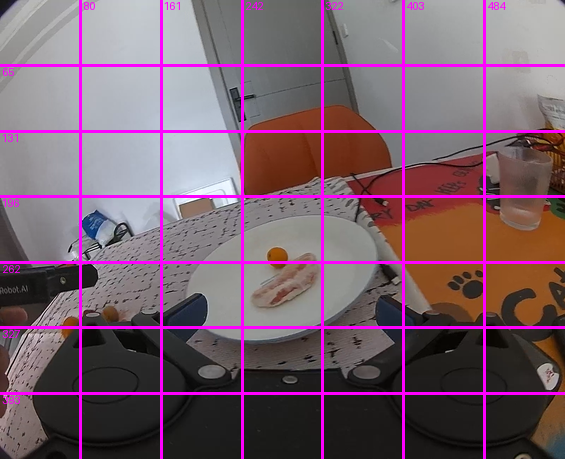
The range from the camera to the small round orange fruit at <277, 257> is 0.310 m.
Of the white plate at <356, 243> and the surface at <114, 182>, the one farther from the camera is the surface at <114, 182>.
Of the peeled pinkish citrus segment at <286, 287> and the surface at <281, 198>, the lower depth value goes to the peeled pinkish citrus segment at <286, 287>.
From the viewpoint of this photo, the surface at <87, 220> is 1.572 m away.
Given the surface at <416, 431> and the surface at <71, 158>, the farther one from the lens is the surface at <71, 158>.
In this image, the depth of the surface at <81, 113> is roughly 1.376 m.
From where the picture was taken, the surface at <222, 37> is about 1.321 m away.
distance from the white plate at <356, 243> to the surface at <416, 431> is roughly 0.248 m
